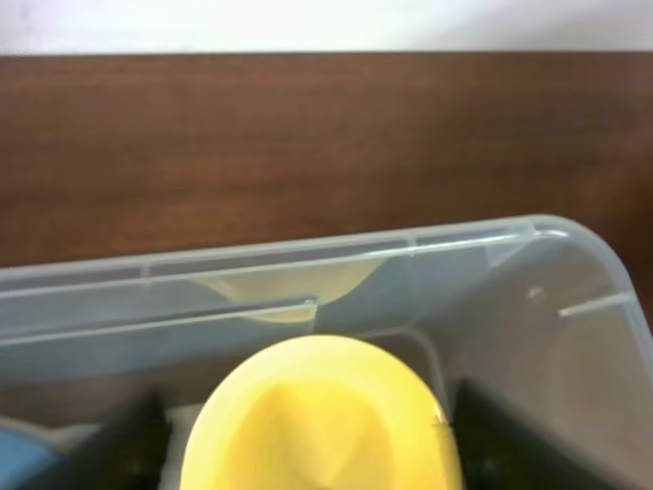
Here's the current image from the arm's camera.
[INFO] closest to lens, pixel <184, 387> or pixel <581, 215>: pixel <184, 387>
[INFO] pixel <218, 304> range from camera: 6.2 inches
[INFO] closest to lens, pixel <283, 346> or pixel <79, 296>: pixel <79, 296>
